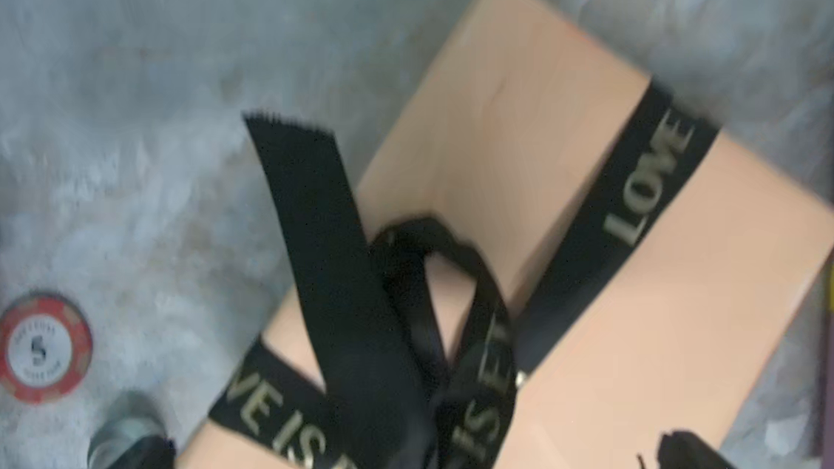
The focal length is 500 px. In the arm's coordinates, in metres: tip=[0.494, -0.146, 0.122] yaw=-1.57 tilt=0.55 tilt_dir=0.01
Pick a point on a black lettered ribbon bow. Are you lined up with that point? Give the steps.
Black lettered ribbon bow: pixel (421, 416)
Spot straight below the gripper: (415, 384)
Error right in the picture ≈ 0.001 m
Error up in the picture ≈ -0.007 m
Picture right, in the arm's axes = (cos(yaw), sin(yaw)) = (cos(-1.57), sin(-1.57)) = (0.001, -1.000)
Picture up, in the arm's axes = (-sin(yaw), cos(yaw)) = (1.000, 0.001)
Move = error right × picture right + error up × picture up = 0.001 × (0.001, -1.000) + (-0.007) × (1.000, 0.001) = (-0.007, -0.001) m
Target = tip + move = (0.494, -0.146) + (-0.007, -0.001) = (0.487, -0.147) m
Length of the move = √((-0.007)² + (-0.001)²) = 0.007 m
Lined up (within 0.02 m)? 0.007 < 0.02, so yes
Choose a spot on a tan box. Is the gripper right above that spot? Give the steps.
Tan box: pixel (505, 132)
Spot straight below the gripper: (415, 384)
Error right in the picture ≈ 0.028 m
Error up in the picture ≈ 0.064 m
Picture right, in the arm's axes = (cos(yaw), sin(yaw)) = (cos(-1.57), sin(-1.57)) = (0.001, -1.000)
Picture up, in the arm's axes = (-sin(yaw), cos(yaw)) = (1.000, 0.001)
Move = error right × picture right + error up × picture up = 0.028 × (0.001, -1.000) + 0.064 × (1.000, 0.001) = (0.064, -0.028) m
Target = tip + move = (0.494, -0.146) + (0.064, -0.028) = (0.558, -0.174) m
Length of the move = √(0.064² + (-0.028)²) = 0.070 m
Lined up (within 0.02 m)? 0.070 ≥ 0.02, so no
